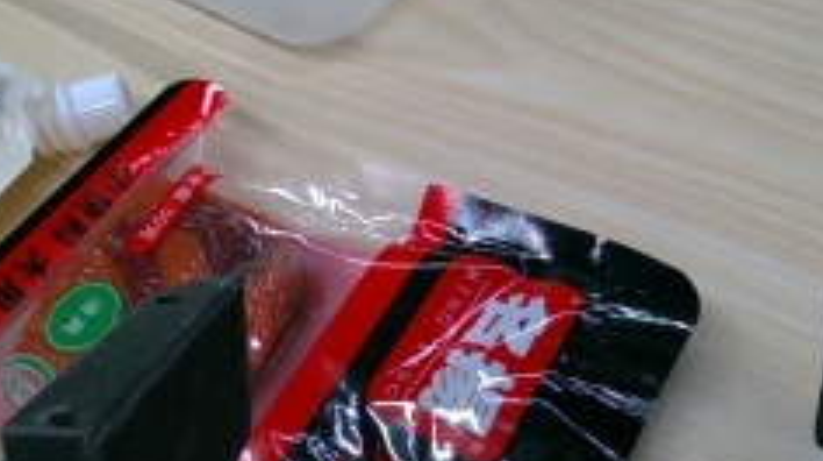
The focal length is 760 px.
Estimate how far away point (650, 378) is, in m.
0.154
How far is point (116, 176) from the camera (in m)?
0.195
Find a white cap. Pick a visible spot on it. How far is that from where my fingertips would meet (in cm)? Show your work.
Where the fingertips would meet: at (519, 302), depth ≈ 11.2 cm
White cap: at (81, 116), depth ≈ 21.1 cm
Forward = object depth - fingertip depth = 21.1 - 11.2 = 9.9 cm
Right of the fingertips ≈ -11.4 cm
Down from the fingertips ≈ -4.6 cm
Distance = sqrt(forward^2 + right^2 + down^2) = sqrt(9.9^2 + (-11.4)^2 + (-4.6)^2) = 15.8 cm
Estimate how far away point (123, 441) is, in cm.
6.7
